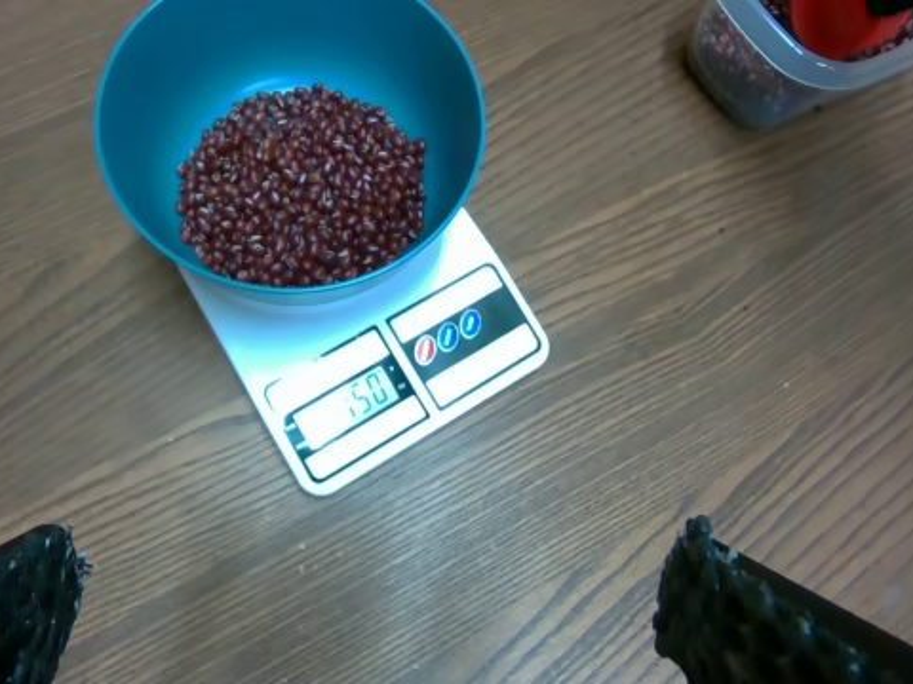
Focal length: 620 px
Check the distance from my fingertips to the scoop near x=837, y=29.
42.3 centimeters
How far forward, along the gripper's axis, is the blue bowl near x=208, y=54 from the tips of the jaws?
27.3 centimeters
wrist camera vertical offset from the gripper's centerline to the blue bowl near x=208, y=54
up by 6.7 centimeters
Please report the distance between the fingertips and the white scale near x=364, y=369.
22.6 centimeters
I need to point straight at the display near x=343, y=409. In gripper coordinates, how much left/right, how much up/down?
left by 1.9 centimeters, down by 9.7 centimeters
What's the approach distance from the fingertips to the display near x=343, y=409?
19.8 centimeters
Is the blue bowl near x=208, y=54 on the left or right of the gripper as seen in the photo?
left
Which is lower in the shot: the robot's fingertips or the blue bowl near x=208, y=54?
the robot's fingertips
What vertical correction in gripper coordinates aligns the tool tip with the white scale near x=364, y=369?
down by 8.1 centimeters
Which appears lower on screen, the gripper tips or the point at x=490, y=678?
the point at x=490, y=678
